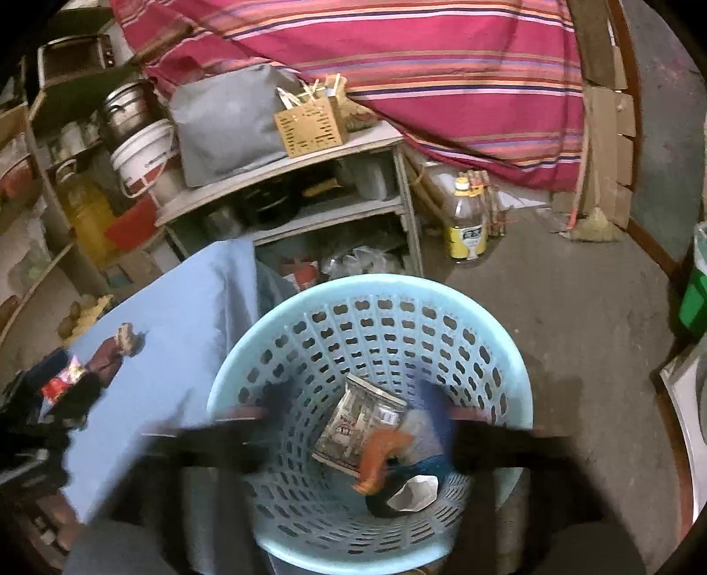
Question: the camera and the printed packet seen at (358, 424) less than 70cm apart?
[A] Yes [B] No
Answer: A

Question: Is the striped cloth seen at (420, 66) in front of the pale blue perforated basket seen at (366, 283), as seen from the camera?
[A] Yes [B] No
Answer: B

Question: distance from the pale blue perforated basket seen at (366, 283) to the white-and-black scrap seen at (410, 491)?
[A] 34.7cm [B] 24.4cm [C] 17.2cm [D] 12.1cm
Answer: B

